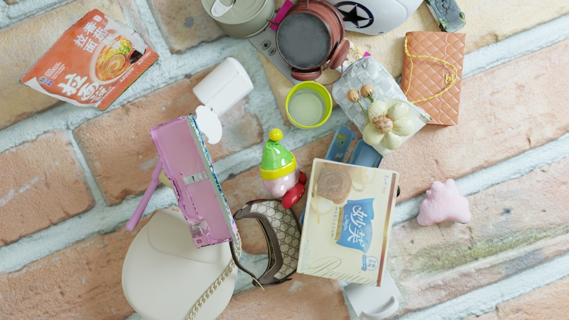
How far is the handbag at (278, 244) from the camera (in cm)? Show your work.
Edges: (265, 199), (265, 286)
Real size ~ 16.4 cm
Apparent size = 286 - 199 = 87 px
Focal length ~ 410 px
Distance from the camera = focal length * real size / apparent size = 410 * 16.4 / 87 = 77.3 cm
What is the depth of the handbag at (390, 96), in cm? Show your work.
Edges: (344, 71), (408, 139)
Real size ~ 16.8 cm
Apparent size = sqrt((408 - 344)**2 + (139 - 71)**2) = 93 px
Distance from the camera = focal length * real size / apparent size = 410 * 16.8 / 93 = 74.1 cm
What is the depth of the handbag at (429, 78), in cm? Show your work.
Edges: (437, 31), (430, 123)
Real size ~ 17.7 cm
Apparent size = sqrt((437 - 430)**2 + (123 - 31)**2) = 92 px
Distance from the camera = focal length * real size / apparent size = 410 * 17.7 / 92 = 78.9 cm
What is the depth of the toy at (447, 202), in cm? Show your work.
Edges: (416, 217), (471, 217)
Real size ~ 10.6 cm
Apparent size = 471 - 416 = 55 px
Distance from the camera = focal length * real size / apparent size = 410 * 10.6 / 55 = 79.0 cm
